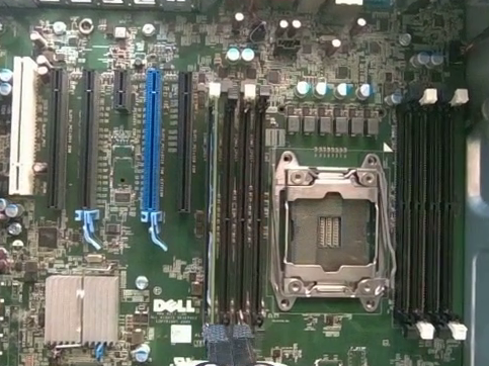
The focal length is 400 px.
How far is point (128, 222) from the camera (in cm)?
26.0
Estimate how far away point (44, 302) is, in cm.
25.8
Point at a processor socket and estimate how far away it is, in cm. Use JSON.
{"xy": [330, 231], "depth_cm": 26.0}
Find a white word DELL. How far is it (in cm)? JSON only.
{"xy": [170, 304], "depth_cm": 25.9}
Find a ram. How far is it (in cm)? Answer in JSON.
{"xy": [211, 216], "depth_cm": 25.7}
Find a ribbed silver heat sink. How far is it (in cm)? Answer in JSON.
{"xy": [82, 307], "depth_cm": 25.1}
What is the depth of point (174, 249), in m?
0.260
